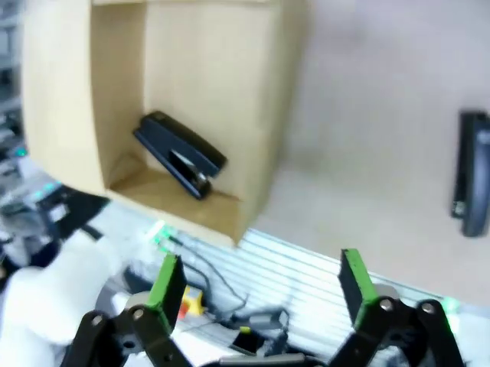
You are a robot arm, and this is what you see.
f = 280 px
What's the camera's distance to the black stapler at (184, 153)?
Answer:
0.312 meters.
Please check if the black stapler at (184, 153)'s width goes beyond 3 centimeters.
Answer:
Yes.
